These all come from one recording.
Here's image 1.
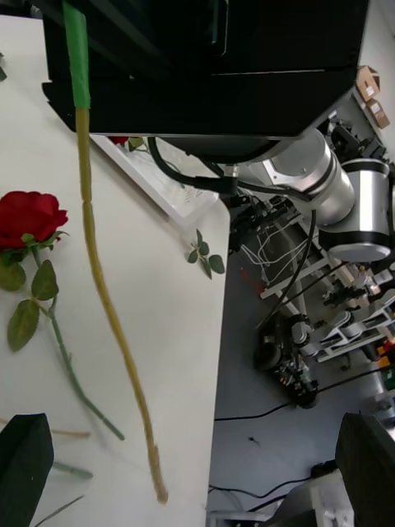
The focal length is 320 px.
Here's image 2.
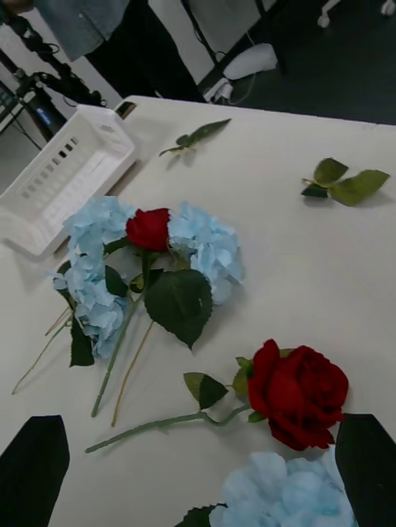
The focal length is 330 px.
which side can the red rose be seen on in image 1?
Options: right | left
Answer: left
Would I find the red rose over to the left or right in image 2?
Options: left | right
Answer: right
